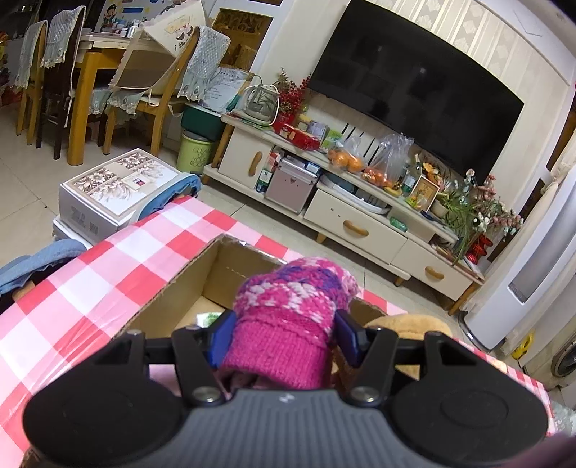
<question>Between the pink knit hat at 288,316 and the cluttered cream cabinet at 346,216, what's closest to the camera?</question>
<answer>pink knit hat</answer>
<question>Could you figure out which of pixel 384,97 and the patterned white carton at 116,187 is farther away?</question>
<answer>pixel 384,97</answer>
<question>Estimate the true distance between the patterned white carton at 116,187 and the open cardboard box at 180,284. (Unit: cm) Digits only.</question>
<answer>31.7</answer>
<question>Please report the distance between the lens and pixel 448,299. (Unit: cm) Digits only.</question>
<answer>134.9</answer>
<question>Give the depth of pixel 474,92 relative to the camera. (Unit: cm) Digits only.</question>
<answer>96.7</answer>
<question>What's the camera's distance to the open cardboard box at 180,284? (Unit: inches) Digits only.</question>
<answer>7.9</answer>
